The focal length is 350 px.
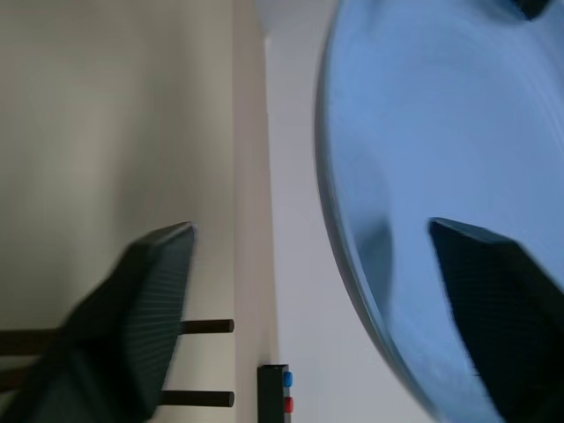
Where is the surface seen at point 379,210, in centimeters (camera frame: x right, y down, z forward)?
(3.4, 0.0, 11.5)

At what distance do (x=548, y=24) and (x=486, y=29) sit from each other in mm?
46

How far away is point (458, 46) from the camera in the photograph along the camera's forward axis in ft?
0.519

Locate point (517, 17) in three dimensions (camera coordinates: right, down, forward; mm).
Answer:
(125, -100, 179)

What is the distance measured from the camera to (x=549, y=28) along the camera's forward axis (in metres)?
0.185

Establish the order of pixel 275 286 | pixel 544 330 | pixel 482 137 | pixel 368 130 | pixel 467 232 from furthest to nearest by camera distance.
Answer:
pixel 275 286, pixel 482 137, pixel 368 130, pixel 467 232, pixel 544 330

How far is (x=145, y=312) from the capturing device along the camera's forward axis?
2.63 inches

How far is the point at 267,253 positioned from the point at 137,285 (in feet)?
1.911

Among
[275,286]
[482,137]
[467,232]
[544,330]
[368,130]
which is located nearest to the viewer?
[544,330]

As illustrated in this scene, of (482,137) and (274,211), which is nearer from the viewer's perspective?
(482,137)

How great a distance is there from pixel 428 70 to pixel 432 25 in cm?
2.2

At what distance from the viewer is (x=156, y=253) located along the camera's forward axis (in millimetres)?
74

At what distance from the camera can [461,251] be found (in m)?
0.086

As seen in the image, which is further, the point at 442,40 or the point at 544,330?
the point at 442,40

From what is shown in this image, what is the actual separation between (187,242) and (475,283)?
0.073 meters

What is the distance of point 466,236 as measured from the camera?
83mm

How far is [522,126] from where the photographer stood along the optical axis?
7.19 inches

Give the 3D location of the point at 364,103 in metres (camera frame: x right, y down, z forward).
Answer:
(0.030, -0.037, 0.119)

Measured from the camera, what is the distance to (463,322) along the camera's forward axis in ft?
0.276

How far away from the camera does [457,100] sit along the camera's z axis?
0.514ft

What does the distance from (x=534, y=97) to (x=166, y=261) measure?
21.1 centimetres
